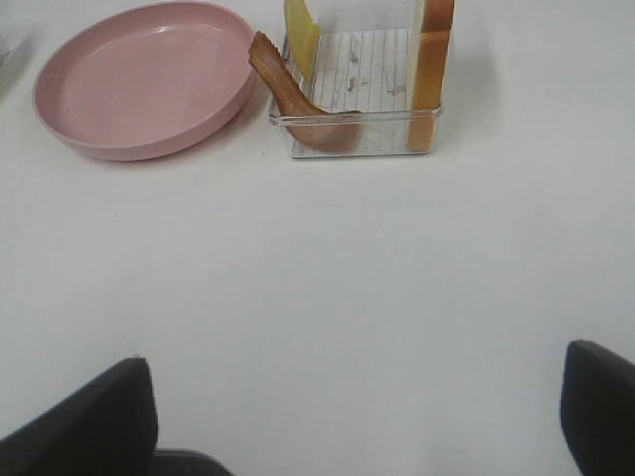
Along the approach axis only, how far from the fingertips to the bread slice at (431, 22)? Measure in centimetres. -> 28.0 centimetres.
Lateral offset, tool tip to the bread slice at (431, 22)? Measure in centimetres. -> Right: 5.8 centimetres.
